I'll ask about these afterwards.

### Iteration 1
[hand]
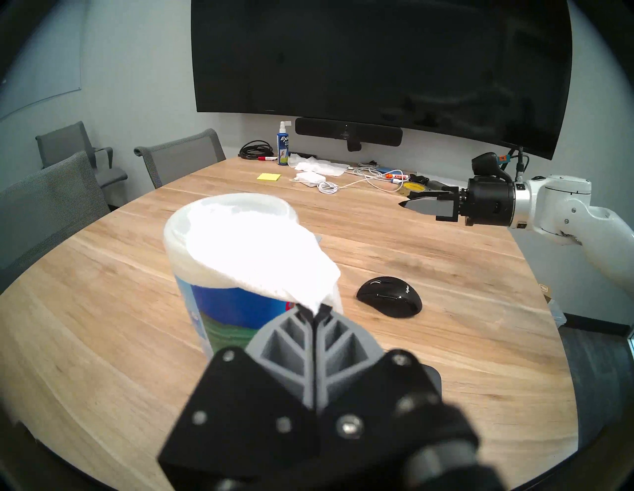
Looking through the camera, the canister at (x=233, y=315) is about 0.176 metres away.
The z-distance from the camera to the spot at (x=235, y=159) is 1.154 metres.
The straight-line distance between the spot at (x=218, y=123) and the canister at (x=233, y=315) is 1.466 metres.

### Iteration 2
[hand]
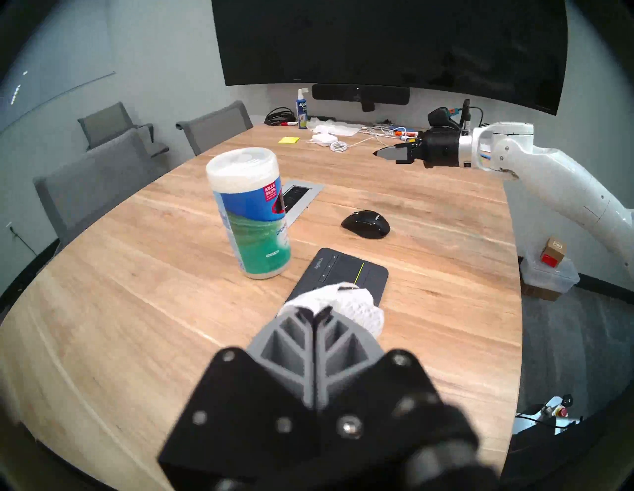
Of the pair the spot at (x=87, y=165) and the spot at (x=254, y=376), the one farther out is the spot at (x=87, y=165).
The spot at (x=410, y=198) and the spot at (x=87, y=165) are 1.103 metres apart.
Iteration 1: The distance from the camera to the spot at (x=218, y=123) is 1.329 metres.
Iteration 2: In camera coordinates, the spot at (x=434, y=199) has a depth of 0.637 metres.
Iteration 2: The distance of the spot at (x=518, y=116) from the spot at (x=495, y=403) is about 1.231 metres.
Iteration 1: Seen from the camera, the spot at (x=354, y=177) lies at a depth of 0.995 metres.
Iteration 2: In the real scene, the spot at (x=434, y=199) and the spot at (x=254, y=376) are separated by 0.683 metres, point to point.
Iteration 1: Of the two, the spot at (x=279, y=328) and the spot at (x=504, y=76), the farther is the spot at (x=504, y=76).
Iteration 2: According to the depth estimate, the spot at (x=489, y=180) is 0.719 metres from the camera.
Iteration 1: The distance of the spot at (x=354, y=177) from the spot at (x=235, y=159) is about 0.590 metres.
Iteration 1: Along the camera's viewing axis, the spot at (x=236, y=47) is 0.963 metres out.
